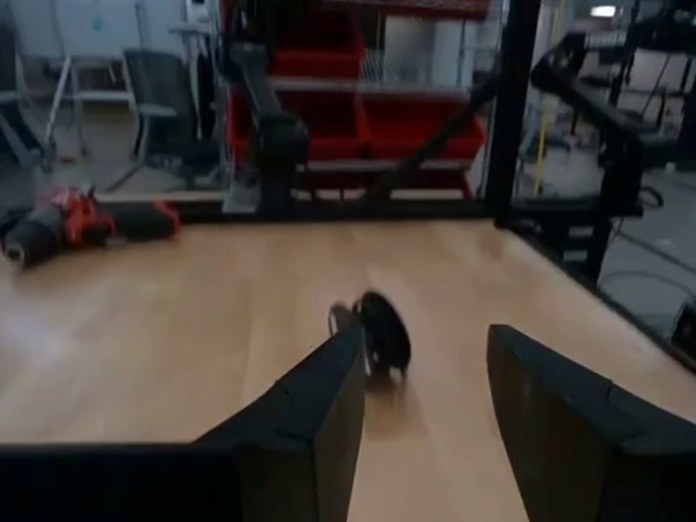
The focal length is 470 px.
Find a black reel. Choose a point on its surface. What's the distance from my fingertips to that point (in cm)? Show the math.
Where the fingertips would meet: at (428, 346), depth ≈ 11.0 cm
Black reel: at (373, 313), depth ≈ 37.1 cm
Ahead = object depth - fingertip depth = 37.1 - 11.0 = 26.1 cm
Right of the fingertips ≈ -1.9 cm
Down from the fingertips ≈ 2.0 cm
Total distance = √(ahead² + right² + down²) = √(26.1² + (-1.9)² + 2.0²) = 26.2 cm
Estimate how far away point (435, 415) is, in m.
0.341
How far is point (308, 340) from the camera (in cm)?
42.7
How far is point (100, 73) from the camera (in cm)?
427.3
